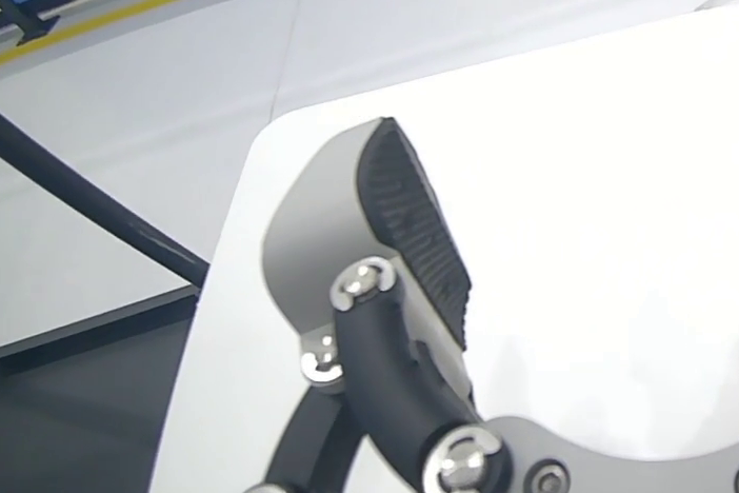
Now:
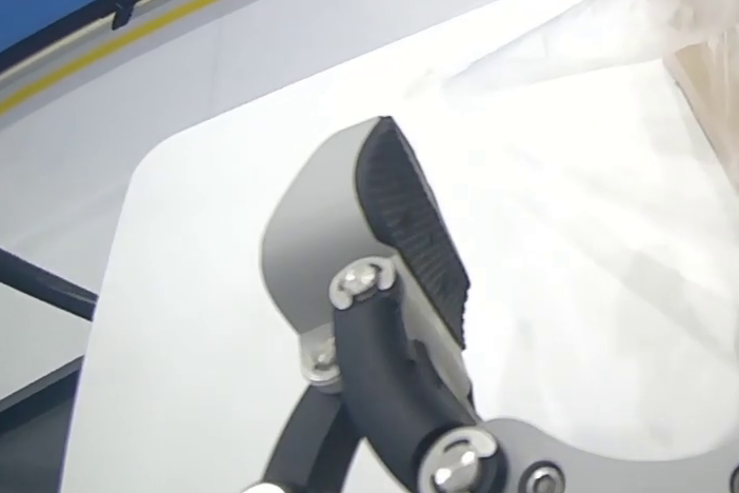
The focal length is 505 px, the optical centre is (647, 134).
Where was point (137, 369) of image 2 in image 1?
[253, 346]
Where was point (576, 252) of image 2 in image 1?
[712, 308]
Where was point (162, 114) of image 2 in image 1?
[237, 63]
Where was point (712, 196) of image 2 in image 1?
out of view
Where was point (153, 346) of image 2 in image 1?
[271, 324]
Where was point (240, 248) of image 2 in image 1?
hidden
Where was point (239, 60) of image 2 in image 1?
[316, 23]
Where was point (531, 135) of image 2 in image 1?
[664, 176]
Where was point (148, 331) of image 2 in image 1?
[267, 308]
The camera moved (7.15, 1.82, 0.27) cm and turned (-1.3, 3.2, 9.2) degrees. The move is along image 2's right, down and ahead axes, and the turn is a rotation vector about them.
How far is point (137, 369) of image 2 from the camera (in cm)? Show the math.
Same point in image 1: (253, 346)
Lens distortion: too large to triangulate
Depth by eye ~ 26.8 cm
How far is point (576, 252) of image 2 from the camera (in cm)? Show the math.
Same point in image 1: (712, 308)
Lens distortion: small
Without the rotation = (712, 308) rotated by (1.3, -3.2, -9.2) degrees = (709, 284)
Parallax in x = 709 - 576 = 133 px
Pixels from centre = 709 - 647 = 62 px
Depth = (focal length * move right - pixels from centre * move ahead) / parallax = (505 * 7.15 - 62 * 0.27) / 133 = (3610.75 - 16.74) / 133 = 3594.01 / 133 = 27.0 cm
